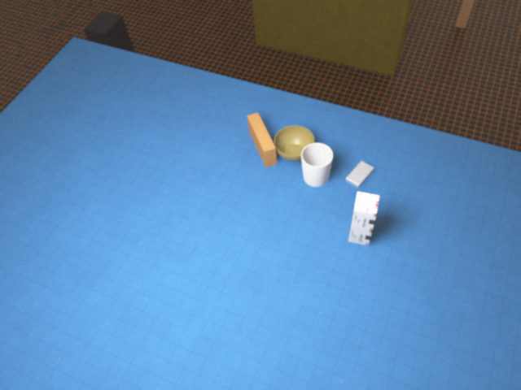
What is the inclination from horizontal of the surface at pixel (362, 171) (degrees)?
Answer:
About 1°
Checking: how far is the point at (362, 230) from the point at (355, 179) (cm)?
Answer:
About 15.9 cm
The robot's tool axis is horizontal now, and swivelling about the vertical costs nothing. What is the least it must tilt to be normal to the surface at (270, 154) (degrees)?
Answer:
About 0°
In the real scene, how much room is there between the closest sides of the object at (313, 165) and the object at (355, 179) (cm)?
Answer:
About 3.7 cm
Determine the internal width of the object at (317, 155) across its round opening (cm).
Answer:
About 6.3 cm
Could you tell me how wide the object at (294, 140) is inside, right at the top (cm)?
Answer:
About 8.7 cm
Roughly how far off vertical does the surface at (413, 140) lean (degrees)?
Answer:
About 90°
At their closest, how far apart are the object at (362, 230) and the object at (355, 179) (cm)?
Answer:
About 9.3 cm
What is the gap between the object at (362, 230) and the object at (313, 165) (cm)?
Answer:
About 11.0 cm
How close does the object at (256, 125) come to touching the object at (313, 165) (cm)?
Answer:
About 6.3 cm
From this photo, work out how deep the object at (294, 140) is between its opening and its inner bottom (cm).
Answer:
About 4.0 cm
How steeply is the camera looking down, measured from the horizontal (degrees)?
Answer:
About 56°
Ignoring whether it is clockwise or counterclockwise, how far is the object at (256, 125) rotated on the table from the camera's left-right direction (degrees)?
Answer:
About 70°
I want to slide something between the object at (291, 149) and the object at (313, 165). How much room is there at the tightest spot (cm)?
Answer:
About 0.7 cm
